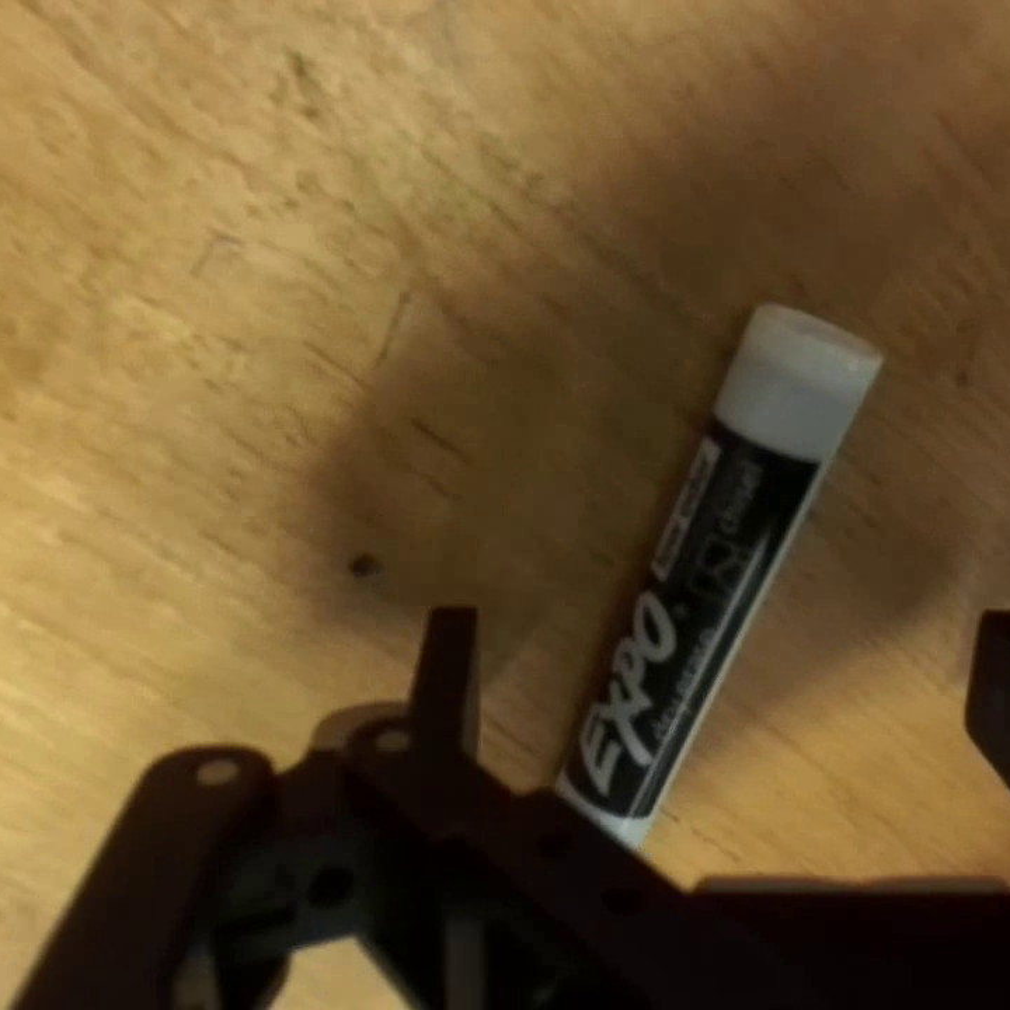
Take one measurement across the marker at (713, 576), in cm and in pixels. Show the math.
True span ≈ 1.6 cm
Edge pixels: (656, 548), (761, 600)
Apparent span = √((761 - 656)² + (600 - 548)²) = 117 px
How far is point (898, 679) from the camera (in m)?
0.169
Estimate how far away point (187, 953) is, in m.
0.086
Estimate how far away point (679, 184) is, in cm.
13.5
